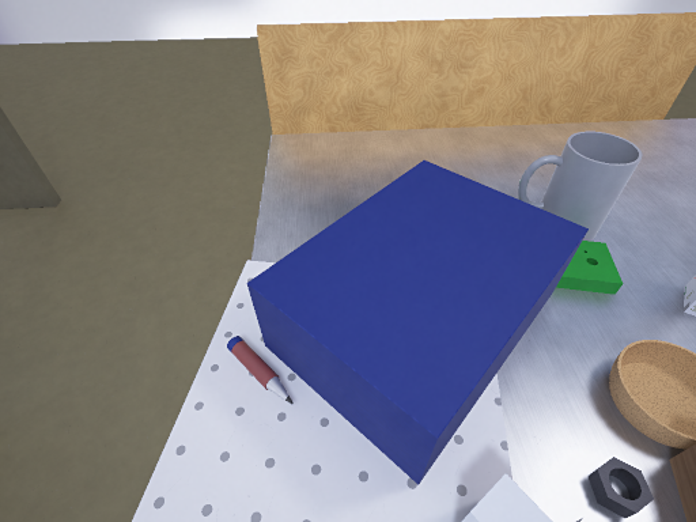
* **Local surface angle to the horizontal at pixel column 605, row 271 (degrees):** 0°
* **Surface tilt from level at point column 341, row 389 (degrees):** 90°
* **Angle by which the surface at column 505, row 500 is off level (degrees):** 0°
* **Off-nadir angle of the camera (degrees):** 45°
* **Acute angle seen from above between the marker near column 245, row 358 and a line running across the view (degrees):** 44°
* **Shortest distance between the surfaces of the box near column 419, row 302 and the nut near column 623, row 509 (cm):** 9.3 centimetres
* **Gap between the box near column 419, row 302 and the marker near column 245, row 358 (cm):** 1.3 centimetres
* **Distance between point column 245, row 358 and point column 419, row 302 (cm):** 17.1 centimetres
